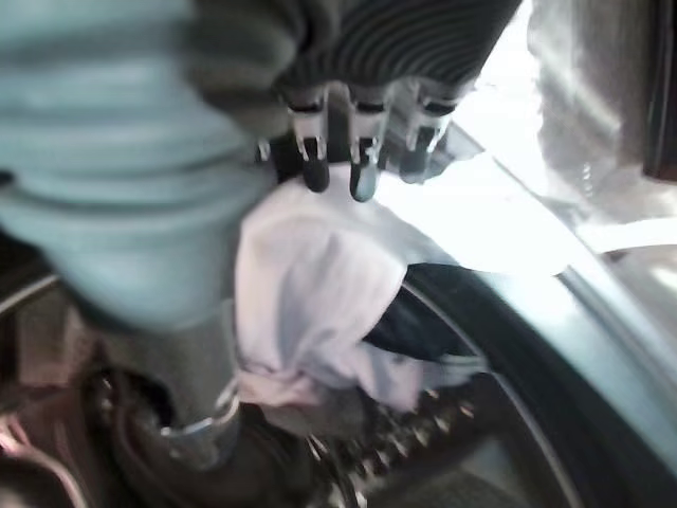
[request] Say the depth of the surface at <153, 192>. Give it in millimetres.
[reply] 56 millimeters
[request] What's the depth to the surface at <220, 457> in millimetres?
[reply] 116 millimeters
[request] From where the camera stands, is the surface at <162, 318> or the surface at <268, 38> closer?
[reply] the surface at <268, 38>
[request] Looking at this photo, what's the depth of the surface at <464, 65> in millimetres?
[reply] 74 millimeters
[request] How much distance separates the camera from the surface at <158, 227> in millimetres?
[reply] 60 millimeters
[request] Guess how far the surface at <25, 108> is from the lens. Give it in millimetres.
[reply] 44 millimeters
[request] Please give distance of the surface at <25, 108> from the surface at <162, 318>. Give it in millimetres.
[reply] 47 millimeters
